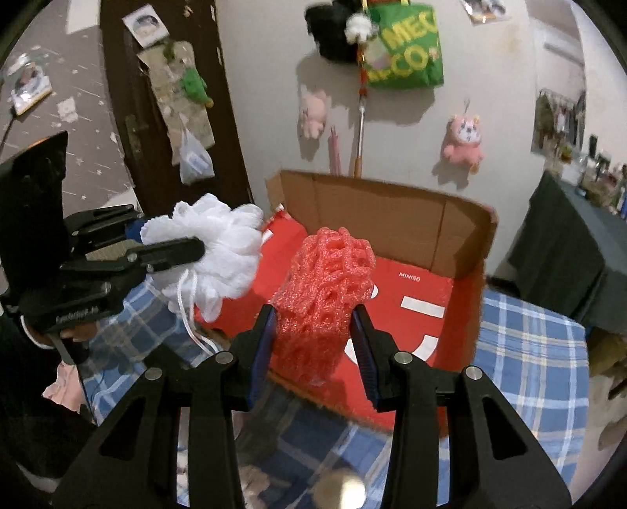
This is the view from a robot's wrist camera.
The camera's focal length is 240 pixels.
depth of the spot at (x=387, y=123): 39.7 in
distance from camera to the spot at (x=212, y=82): 47.0 in
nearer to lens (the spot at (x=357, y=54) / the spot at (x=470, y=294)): the spot at (x=470, y=294)
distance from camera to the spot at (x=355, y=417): 7.6 in
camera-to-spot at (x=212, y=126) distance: 52.7 in
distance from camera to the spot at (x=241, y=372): 2.8 in
